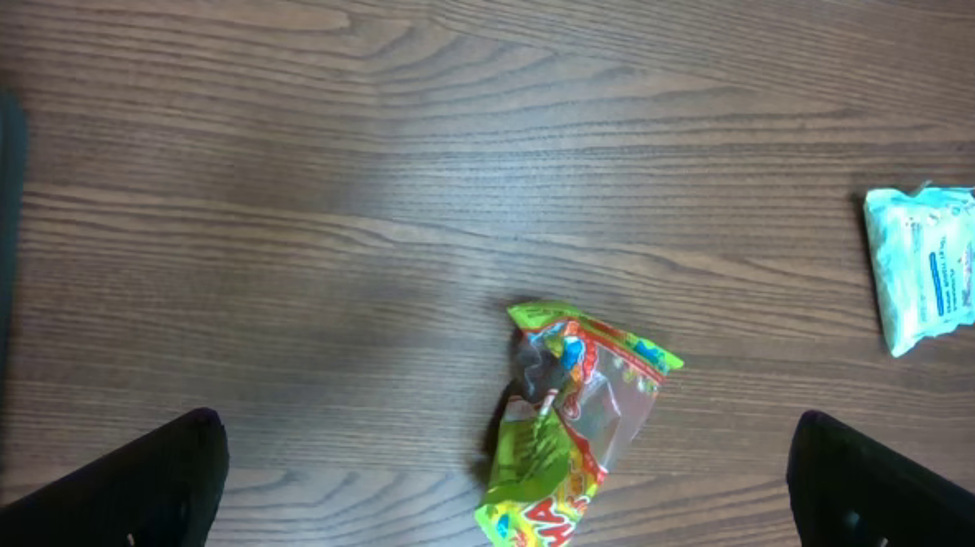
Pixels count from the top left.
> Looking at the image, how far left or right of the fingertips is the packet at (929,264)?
right: 31.3 cm
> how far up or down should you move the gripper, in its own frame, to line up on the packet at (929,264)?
down: 10.6 cm
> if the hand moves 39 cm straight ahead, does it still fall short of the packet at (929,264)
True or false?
false
